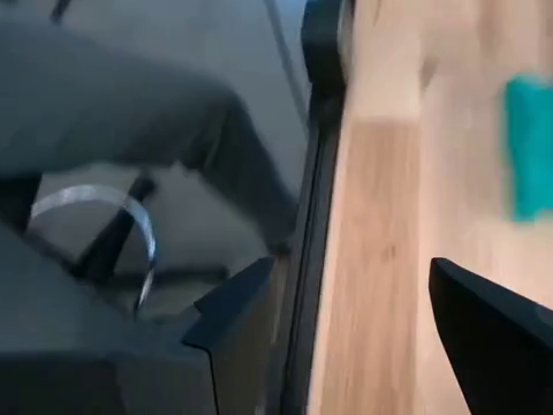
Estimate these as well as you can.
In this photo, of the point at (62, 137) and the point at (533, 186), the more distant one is the point at (62, 137).
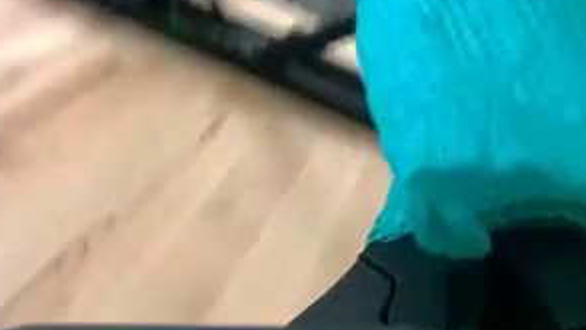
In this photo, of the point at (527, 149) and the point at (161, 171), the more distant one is the point at (161, 171).
